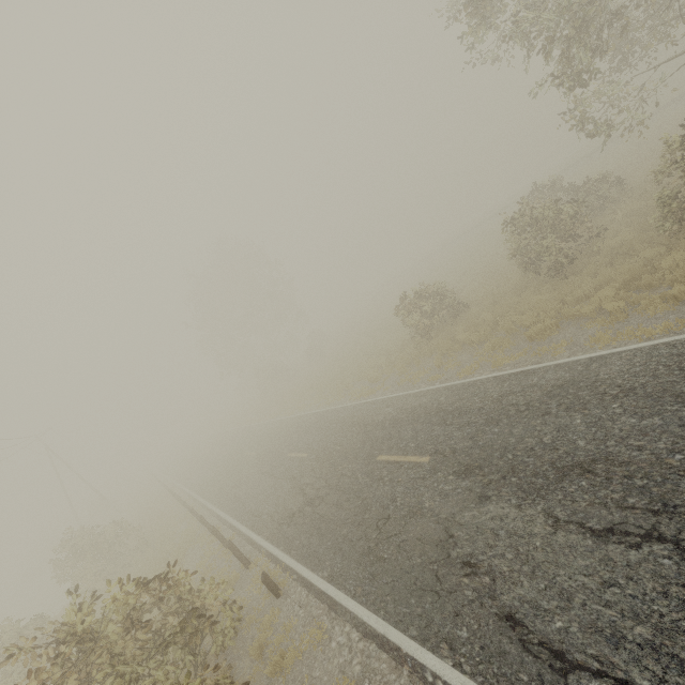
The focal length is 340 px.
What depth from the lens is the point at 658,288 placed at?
917 cm

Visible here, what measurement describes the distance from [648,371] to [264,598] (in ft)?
33.4

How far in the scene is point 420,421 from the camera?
10930 millimetres

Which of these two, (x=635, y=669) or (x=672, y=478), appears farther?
(x=672, y=478)

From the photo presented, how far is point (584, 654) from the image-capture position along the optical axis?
12.7 feet

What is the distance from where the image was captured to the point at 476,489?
22.7ft

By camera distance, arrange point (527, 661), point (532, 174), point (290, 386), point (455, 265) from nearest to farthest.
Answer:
point (527, 661), point (455, 265), point (290, 386), point (532, 174)

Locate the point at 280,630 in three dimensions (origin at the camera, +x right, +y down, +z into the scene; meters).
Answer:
(-1.36, 6.36, 7.55)

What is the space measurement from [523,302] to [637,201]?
7.02m

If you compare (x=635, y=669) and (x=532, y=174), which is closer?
(x=635, y=669)

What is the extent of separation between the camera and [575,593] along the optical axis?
4.40 m

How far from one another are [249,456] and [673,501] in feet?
66.2

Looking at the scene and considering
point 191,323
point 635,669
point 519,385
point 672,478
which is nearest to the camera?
point 635,669

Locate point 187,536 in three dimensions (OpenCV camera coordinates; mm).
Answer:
(-7176, 9013, 15891)

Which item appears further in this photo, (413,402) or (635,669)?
(413,402)

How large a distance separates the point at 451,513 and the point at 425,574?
124 centimetres

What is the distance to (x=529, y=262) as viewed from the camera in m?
14.3

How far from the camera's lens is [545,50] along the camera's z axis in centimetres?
979

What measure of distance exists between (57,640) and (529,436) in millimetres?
9884
